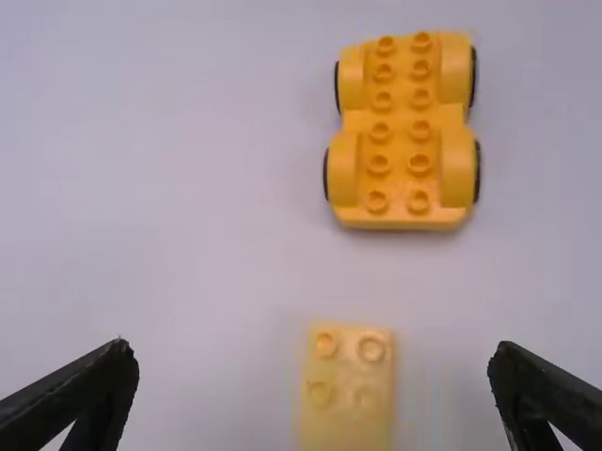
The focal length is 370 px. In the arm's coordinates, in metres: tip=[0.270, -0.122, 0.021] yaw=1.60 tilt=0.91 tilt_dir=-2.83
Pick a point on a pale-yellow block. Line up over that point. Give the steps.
Pale-yellow block: pixel (347, 399)
Where the gripper would land: (346, 367)
Gap right in the image ~ 0.000 m
Gap up in the image ~ -0.010 m
Image right, in the arm's axes = (cos(yaw), sin(yaw)) = (cos(1.60), sin(1.60)) = (-0.029, 1.000)
Image up, in the arm's axes = (-sin(yaw), cos(yaw)) = (-1.000, -0.029)
Move = gap right * image right + gap up * image up = 0.000 * (-0.029, 1.000) + (-0.010) * (-1.000, -0.029) = (0.010, 0.000) m
Target = tip + move = (0.270, -0.122) + (0.010, 0.000) = (0.280, -0.122) m
Length of the move = sqrt(0.010**2 + 0.000**2) = 0.010 m
Lined up to begin with (within 0.02 m)? 0.010 < 0.02, so yes
